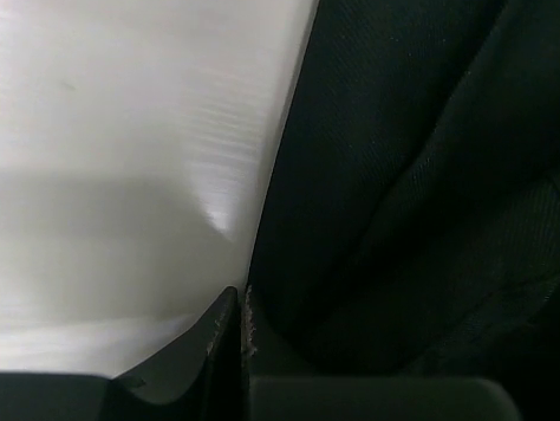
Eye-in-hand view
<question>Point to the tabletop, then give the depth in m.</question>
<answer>column 79, row 131, 0.108 m</answer>
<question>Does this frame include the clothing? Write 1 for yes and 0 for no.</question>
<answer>1</answer>
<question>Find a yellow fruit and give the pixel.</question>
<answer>I can't see the yellow fruit here.</answer>
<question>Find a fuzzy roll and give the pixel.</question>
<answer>I can't see the fuzzy roll here.</answer>
